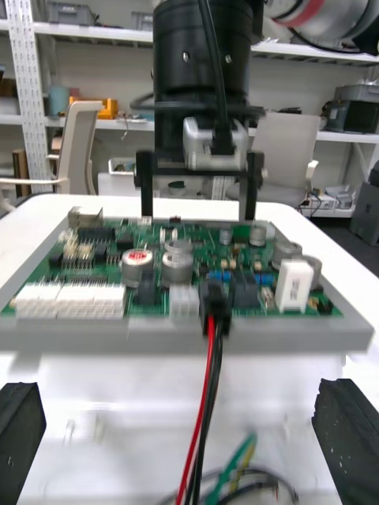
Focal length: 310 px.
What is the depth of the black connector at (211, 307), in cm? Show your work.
True span ≈ 1.5 cm
Opposite edges: (199, 308), (229, 307)
Span in the image = √((229 − 199)² + (308 − 307)²) = 30 px
Distance = focal length × true span ÷ span in the image = 310 × 1.5 ÷ 30 = 15.5 cm
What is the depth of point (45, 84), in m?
2.433
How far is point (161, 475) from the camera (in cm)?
20.3
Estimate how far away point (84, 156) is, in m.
1.412
